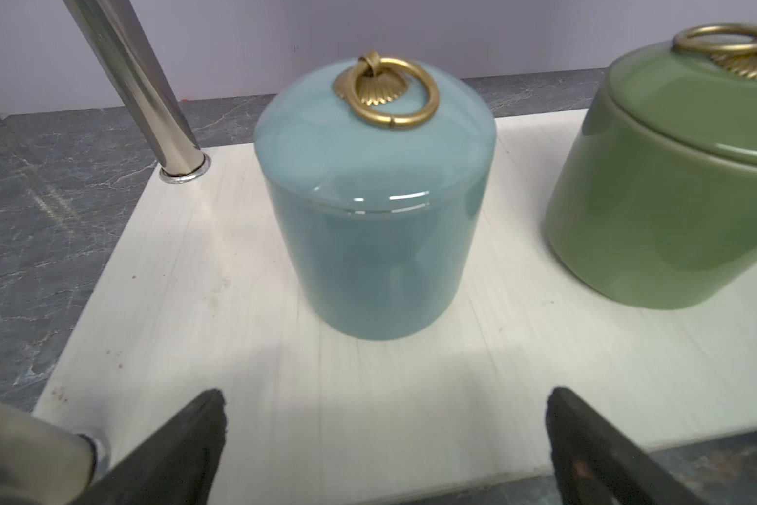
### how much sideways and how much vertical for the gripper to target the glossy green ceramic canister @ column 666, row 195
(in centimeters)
Adjust 9.5 centimetres right and 4.6 centimetres up.

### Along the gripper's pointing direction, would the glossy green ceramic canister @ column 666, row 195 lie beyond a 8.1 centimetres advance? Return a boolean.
False

